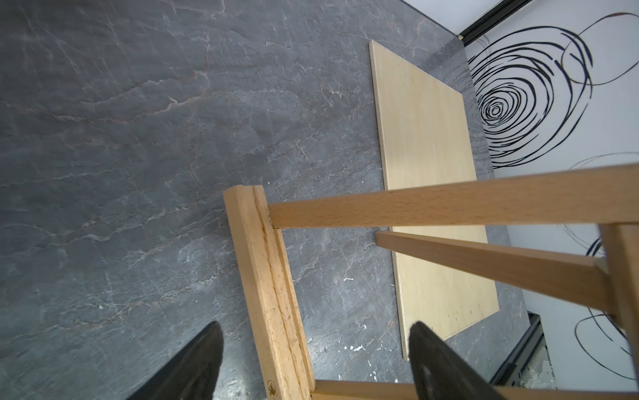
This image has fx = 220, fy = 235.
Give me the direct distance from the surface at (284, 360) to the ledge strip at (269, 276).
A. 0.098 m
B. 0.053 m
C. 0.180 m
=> B
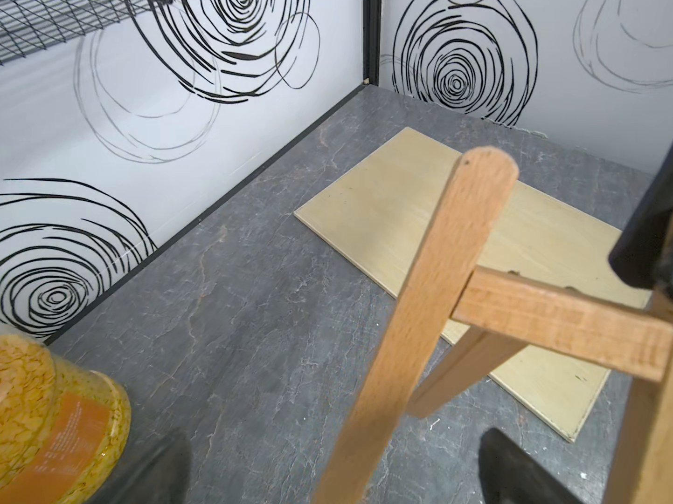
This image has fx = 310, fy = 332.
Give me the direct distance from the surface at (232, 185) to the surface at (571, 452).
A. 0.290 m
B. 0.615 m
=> B
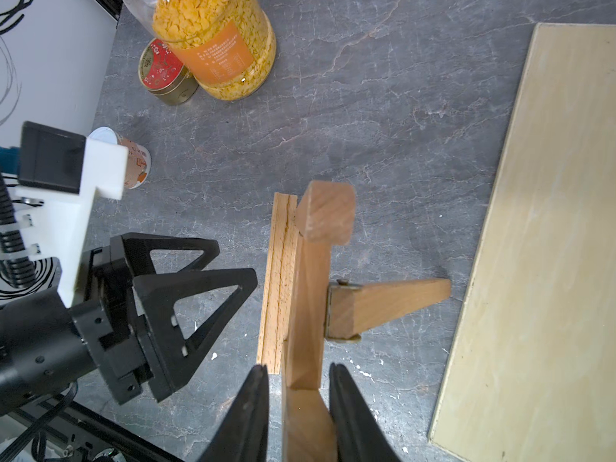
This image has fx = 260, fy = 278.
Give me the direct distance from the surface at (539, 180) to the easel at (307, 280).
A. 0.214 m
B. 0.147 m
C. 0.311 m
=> C
